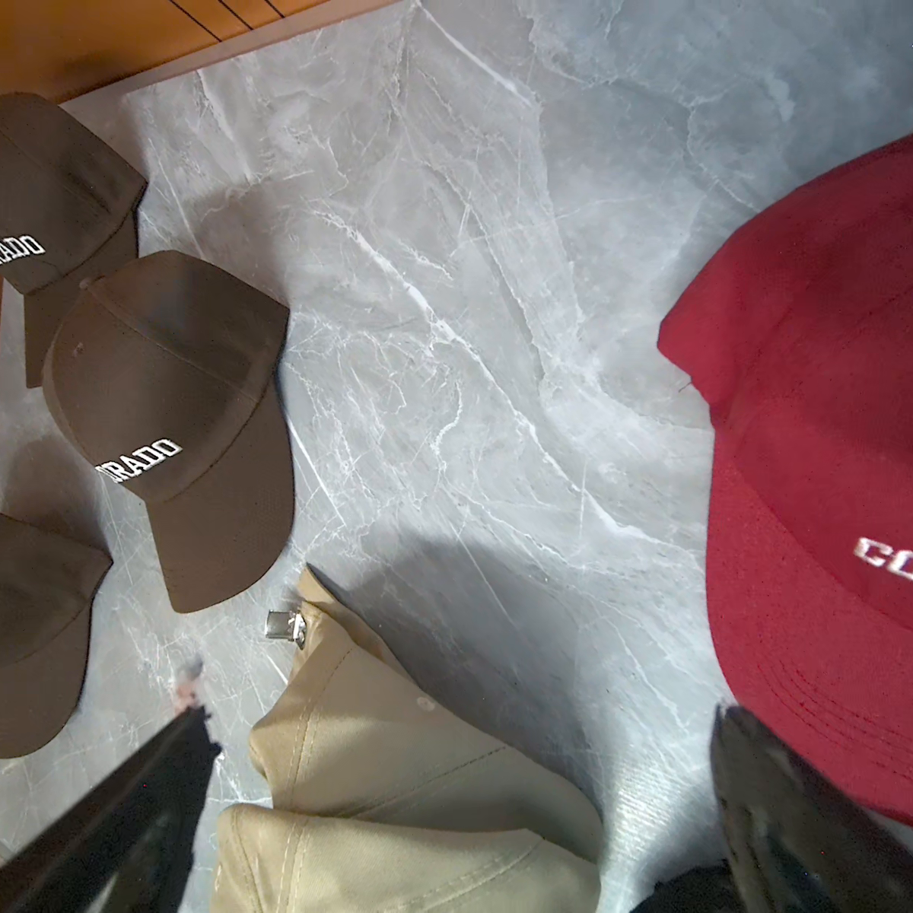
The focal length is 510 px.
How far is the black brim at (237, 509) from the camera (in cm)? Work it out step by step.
Real span ≈ 7.4 cm
Opposite edges: (202, 474), (280, 552)
Apparent span = sqrt((280 - 202)^2 + (552 - 474)^2) = 110 px
Depth = focal length * real span / apparent span = 510 * 7.4 / 110 = 34.3 cm
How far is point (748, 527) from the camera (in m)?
0.22
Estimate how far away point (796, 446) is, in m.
0.17
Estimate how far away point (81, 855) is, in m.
0.07
